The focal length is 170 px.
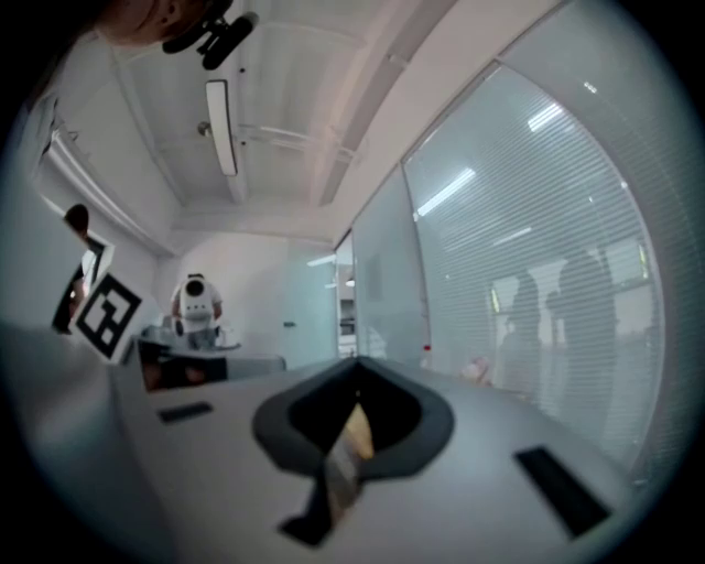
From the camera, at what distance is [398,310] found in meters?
1.228

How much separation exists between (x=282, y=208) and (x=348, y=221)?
1561 millimetres

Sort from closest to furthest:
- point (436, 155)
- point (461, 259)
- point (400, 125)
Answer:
point (461, 259)
point (436, 155)
point (400, 125)

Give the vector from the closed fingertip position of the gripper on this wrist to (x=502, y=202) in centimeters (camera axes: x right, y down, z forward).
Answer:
(66.3, -38.6, 45.0)

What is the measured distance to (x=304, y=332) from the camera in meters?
2.369

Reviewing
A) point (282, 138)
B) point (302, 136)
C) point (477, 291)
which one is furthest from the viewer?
point (282, 138)

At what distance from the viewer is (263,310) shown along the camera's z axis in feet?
7.341

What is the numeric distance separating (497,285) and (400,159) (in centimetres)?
125.8

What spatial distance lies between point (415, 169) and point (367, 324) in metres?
1.468

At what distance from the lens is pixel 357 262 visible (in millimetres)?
1982

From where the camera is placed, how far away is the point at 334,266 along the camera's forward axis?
2.881 metres

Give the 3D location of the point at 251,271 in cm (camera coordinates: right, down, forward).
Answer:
(-161.3, -8.0, 232.3)

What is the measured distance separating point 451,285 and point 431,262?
20.1 centimetres

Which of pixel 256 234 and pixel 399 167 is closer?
pixel 399 167

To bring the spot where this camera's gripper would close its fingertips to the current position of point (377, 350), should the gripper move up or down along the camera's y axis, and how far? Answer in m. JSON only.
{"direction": "down", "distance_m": 0.636}

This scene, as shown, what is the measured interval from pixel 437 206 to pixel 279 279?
91.87 inches

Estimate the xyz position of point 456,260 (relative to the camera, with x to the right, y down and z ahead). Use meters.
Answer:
(0.536, -0.086, 0.799)

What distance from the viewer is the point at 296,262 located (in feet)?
8.609

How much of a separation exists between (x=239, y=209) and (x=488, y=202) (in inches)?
140.30

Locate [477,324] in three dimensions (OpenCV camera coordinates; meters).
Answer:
(0.574, 0.225, 0.663)

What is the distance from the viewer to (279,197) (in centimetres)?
299.6

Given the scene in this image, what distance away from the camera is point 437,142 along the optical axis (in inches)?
34.69

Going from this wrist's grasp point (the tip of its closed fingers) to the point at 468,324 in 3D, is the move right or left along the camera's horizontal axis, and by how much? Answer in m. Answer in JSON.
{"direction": "right", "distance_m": 0.563}

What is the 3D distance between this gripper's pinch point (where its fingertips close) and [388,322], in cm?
130.5

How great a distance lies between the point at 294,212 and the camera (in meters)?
3.048

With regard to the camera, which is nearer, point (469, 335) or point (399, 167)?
point (469, 335)

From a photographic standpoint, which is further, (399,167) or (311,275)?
(311,275)
